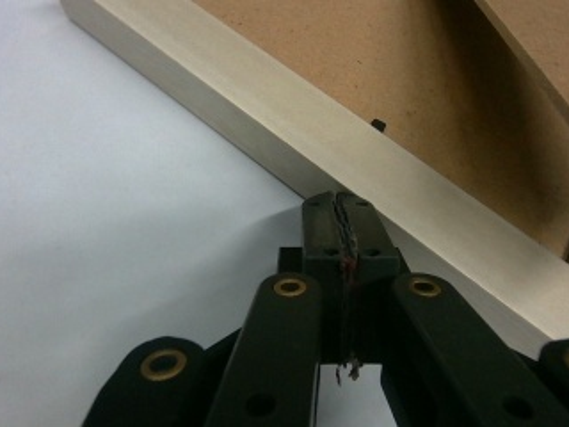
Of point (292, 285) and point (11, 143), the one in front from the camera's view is point (292, 285).
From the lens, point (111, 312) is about 9.9 cm away.
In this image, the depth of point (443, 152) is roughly 15.3 cm.
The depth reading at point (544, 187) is 15.5 cm.
